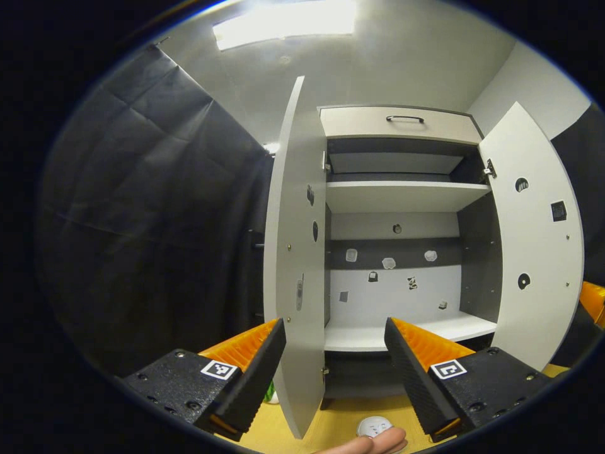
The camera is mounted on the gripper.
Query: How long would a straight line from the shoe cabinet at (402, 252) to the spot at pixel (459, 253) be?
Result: 23.2cm
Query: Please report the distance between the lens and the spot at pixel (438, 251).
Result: 58.5cm
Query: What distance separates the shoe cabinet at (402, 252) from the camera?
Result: 61.5cm
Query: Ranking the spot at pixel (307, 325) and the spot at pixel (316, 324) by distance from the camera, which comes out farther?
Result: the spot at pixel (316, 324)
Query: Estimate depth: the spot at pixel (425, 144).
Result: 44.0cm
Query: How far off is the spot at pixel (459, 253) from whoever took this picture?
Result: 56.1cm
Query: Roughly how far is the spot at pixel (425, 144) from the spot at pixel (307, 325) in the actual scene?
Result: 57.0cm
